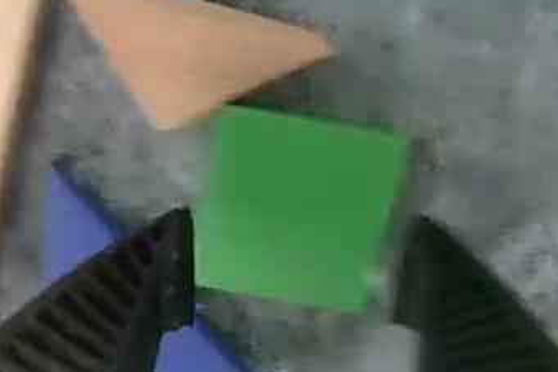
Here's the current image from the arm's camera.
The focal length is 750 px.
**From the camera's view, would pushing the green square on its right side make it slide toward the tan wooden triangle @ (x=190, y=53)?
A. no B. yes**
B

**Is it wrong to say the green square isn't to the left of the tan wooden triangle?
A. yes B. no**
B

